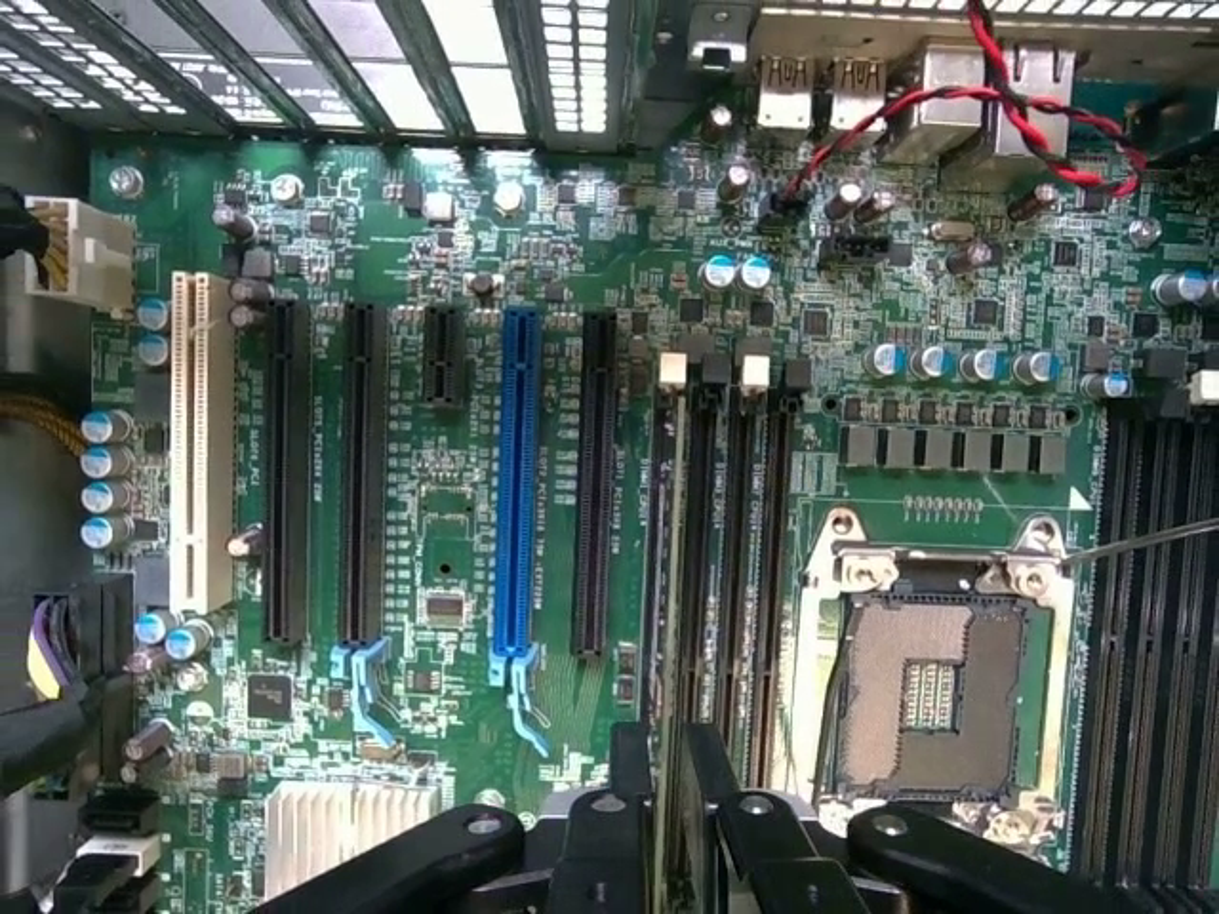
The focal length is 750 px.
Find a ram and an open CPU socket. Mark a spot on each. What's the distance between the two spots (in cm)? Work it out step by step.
Ram: at (669, 572), depth ≈ 20.3 cm
Open CPU socket: at (936, 665), depth ≈ 20.7 cm
Gap across the image ≈ 7.9 cm
Depth gap = 20.7 − 20.3 = 0.4 cm
Total distance = √(gap across the image² + depth gap²) = √(7.9² + 0.4²) = 7.9 cm
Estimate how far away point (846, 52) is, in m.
0.18
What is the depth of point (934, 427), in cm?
20.3
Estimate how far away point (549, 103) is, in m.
0.17
